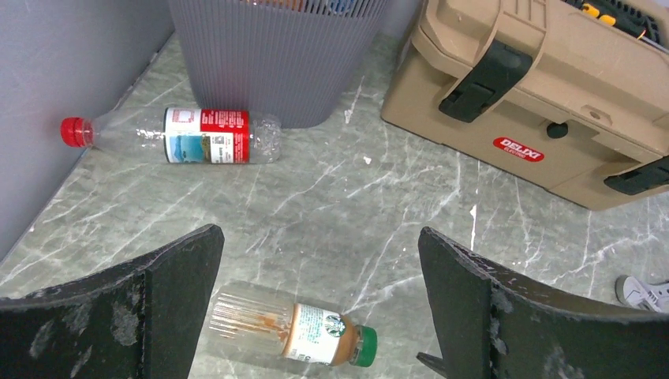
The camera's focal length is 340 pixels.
Q1. To push the bottle at 151,134 toward the gripper, which side of it should your hand go on, left or right, as seen from the camera?
a) right b) left
A1. b

Q2. To tow the red cap at 75,125 further from the centre of the photo, which side of it should the rope be tied to, left or right?
a) right b) left
A2. b

